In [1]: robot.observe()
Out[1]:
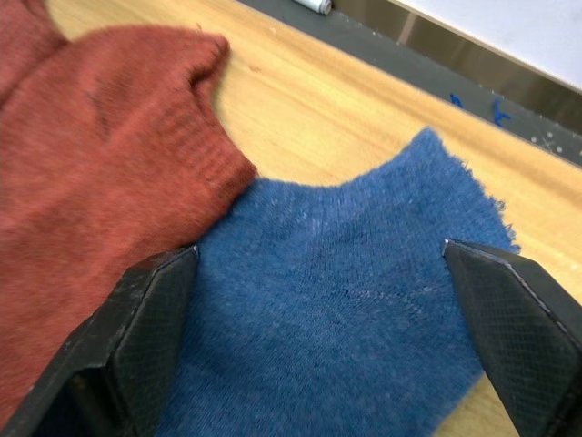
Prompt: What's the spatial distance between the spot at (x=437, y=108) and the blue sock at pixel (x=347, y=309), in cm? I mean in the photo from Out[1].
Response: 7.9 cm.

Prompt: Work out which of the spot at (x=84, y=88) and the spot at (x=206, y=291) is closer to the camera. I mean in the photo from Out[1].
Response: The spot at (x=206, y=291).

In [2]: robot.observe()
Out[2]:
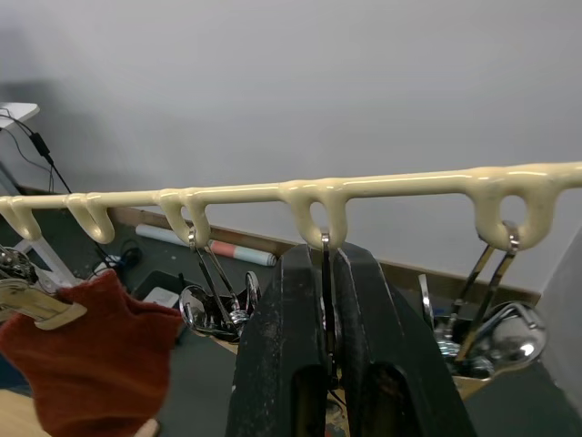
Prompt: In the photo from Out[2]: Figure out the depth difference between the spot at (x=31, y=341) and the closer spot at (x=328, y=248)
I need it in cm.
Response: 8.5 cm.

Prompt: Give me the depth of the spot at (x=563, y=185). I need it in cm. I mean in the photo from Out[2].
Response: 7.6 cm.

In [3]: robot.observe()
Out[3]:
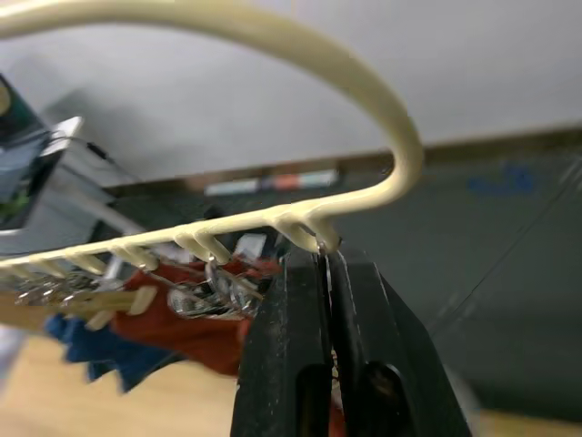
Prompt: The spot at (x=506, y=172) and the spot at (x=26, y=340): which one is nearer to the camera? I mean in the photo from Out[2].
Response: The spot at (x=506, y=172).

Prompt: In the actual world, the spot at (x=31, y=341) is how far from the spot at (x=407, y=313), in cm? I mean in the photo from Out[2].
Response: 19.2 cm.

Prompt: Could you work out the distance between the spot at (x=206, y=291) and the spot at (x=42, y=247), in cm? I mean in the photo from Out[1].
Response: 4.8 cm.

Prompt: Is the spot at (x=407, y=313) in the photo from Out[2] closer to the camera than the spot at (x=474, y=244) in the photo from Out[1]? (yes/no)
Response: Yes.

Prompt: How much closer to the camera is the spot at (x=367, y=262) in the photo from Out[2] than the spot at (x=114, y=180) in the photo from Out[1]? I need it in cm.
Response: 2.7 cm.

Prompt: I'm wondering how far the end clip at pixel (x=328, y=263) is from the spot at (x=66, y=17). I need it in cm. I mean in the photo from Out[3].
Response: 8.7 cm.

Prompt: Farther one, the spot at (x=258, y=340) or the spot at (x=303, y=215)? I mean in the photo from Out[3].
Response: The spot at (x=303, y=215).

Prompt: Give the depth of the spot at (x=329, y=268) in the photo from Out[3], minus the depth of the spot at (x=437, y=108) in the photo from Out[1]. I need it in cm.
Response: -4.3 cm.

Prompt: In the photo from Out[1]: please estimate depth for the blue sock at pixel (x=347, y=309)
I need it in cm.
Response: 9.6 cm.

